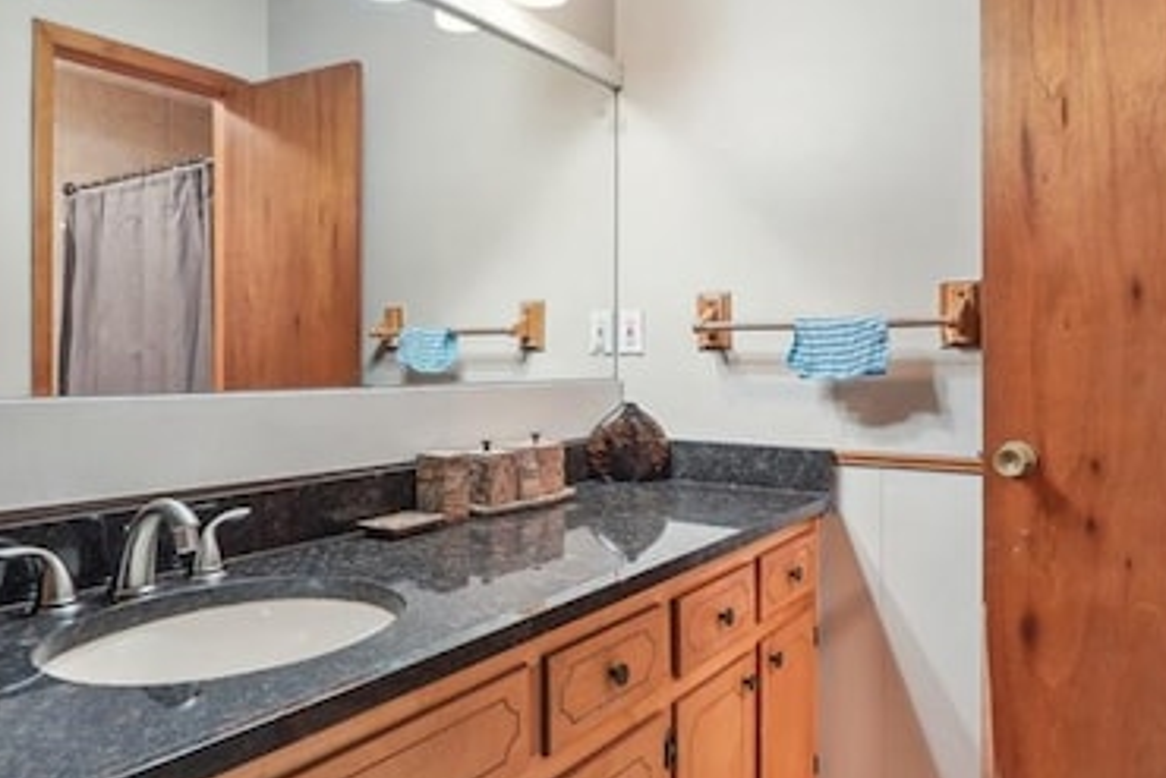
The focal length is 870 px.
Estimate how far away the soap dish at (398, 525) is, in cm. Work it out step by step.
Edges: (362, 532), (447, 517)
True span ≈ 14.9 cm
Span in pixels = √((447 − 362)² + (532 − 517)²) = 86 px
Distance = focal length × true span / span in pixels = 870 × 14.9 / 86 = 150.7 cm
